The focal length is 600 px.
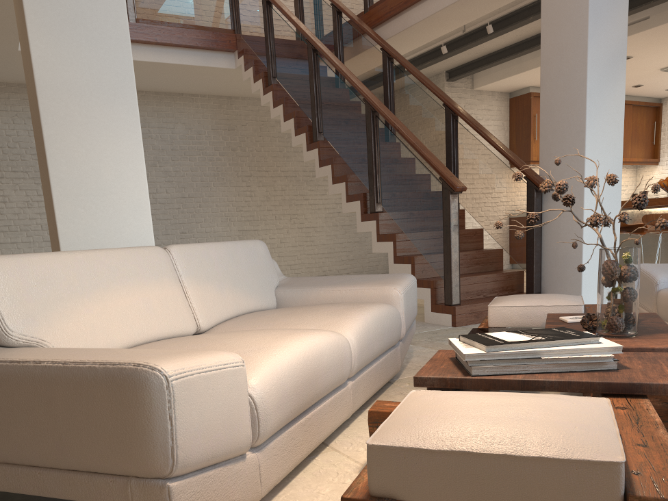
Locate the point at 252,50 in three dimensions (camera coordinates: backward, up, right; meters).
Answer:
(-7.66, 2.33, -0.96)

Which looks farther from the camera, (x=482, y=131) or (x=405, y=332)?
(x=482, y=131)

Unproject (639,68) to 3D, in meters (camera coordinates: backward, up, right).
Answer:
(-9.08, 2.54, 4.35)

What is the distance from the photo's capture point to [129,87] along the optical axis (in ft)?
10.1

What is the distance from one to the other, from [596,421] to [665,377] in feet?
1.59

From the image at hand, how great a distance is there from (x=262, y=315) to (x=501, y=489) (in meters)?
1.86

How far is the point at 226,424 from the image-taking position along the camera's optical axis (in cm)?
139

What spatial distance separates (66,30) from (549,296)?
2.52m

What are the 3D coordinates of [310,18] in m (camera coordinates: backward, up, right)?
(-8.22, 2.88, -0.30)

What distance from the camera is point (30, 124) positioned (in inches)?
321

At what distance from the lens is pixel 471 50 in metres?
8.57

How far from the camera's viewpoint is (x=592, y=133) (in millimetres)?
4750

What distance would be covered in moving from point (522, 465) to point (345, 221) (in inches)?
379

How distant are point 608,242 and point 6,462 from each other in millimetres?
4657

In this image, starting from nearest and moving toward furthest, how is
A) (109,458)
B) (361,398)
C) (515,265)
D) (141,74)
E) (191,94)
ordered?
(109,458) < (361,398) < (141,74) < (191,94) < (515,265)

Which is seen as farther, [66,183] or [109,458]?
[66,183]

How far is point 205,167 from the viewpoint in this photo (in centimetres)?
928

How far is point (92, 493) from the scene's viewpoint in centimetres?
125

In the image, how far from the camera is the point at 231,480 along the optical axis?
1417 mm

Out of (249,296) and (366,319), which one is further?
(249,296)

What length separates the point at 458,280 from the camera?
15.2 feet

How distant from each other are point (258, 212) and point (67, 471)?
8488 mm

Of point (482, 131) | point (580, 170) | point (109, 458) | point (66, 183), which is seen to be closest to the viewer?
point (109, 458)
